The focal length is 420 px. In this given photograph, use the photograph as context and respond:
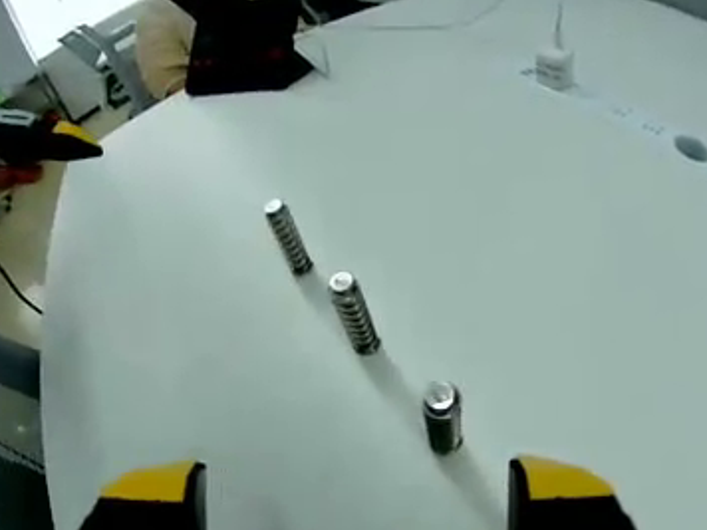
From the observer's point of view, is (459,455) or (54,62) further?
(54,62)

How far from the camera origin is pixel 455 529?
0.158 meters

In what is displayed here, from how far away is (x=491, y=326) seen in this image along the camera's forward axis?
22.6 cm

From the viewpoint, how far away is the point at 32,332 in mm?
1552

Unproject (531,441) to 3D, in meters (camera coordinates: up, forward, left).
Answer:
(-0.086, 0.177, -0.086)

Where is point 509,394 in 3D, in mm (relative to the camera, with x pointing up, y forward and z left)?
(-66, 196, -80)

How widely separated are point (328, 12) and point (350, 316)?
2.527 meters

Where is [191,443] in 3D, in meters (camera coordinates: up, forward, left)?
(-0.105, 0.216, 0.095)

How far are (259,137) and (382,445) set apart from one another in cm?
36.3

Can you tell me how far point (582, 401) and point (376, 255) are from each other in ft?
0.532

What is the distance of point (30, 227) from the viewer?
2.301 metres

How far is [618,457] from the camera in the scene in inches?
6.15

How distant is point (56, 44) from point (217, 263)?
4429mm

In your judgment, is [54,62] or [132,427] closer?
[132,427]

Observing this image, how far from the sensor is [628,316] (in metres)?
0.204

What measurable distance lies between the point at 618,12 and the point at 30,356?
99.4 cm

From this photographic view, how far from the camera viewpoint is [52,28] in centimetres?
280.3

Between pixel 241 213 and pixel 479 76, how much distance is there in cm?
31.0

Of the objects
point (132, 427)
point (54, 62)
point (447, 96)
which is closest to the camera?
point (132, 427)

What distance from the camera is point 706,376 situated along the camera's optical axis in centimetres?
16.4

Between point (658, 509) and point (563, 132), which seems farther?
point (563, 132)

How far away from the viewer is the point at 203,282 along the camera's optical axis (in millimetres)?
305

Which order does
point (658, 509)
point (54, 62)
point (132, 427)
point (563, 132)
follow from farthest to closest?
point (54, 62), point (563, 132), point (132, 427), point (658, 509)
